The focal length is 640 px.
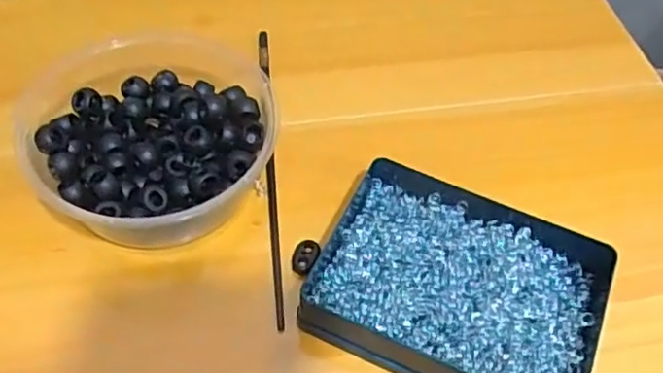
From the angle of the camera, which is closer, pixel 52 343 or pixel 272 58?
pixel 52 343

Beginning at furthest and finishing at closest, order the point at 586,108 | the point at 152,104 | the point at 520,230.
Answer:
the point at 586,108, the point at 152,104, the point at 520,230

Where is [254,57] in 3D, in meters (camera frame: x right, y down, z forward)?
(-0.056, -0.094, 0.469)

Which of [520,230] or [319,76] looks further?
[319,76]

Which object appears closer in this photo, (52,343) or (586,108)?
(52,343)

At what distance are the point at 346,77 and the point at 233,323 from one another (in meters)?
0.209

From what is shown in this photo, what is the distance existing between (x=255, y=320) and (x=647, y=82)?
0.337 metres

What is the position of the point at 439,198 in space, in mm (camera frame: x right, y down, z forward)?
(65, 7, 384)

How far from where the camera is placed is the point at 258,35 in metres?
0.483

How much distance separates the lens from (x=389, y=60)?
19.23 inches

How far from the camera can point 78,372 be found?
326 millimetres

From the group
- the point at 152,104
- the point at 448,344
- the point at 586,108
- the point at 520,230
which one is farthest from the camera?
the point at 586,108

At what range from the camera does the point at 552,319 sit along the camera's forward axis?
1.109ft

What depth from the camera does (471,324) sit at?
336 millimetres

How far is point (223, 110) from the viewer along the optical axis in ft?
1.227

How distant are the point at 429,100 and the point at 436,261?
0.483 ft

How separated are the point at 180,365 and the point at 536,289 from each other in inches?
7.62

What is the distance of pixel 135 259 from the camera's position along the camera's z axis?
14.53 inches

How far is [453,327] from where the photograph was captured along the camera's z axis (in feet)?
1.103

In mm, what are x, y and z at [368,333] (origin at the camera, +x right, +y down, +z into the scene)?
(19, 76, 334)

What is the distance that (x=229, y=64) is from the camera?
0.443 meters

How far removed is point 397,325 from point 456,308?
0.111ft

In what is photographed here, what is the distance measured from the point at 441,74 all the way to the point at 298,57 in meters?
0.107
